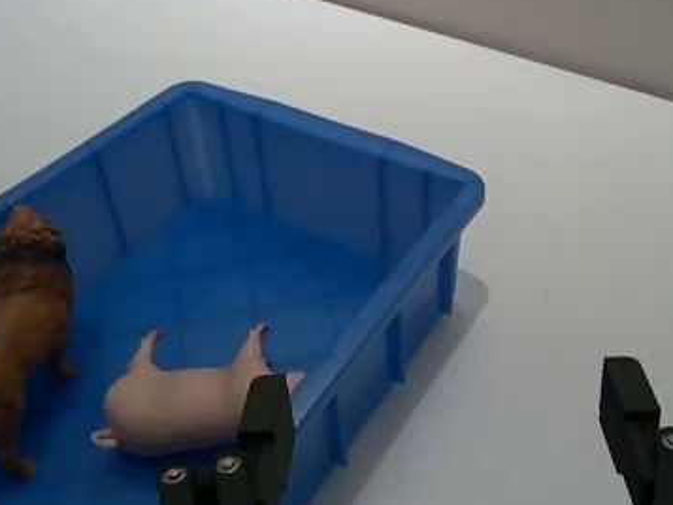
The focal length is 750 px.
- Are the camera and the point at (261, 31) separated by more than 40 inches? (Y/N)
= N
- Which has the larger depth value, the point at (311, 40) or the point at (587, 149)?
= point at (311, 40)
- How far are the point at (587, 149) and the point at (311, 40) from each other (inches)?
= 9.3
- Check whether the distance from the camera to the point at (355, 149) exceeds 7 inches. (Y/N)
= Y
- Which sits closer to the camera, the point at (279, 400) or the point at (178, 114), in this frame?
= point at (279, 400)
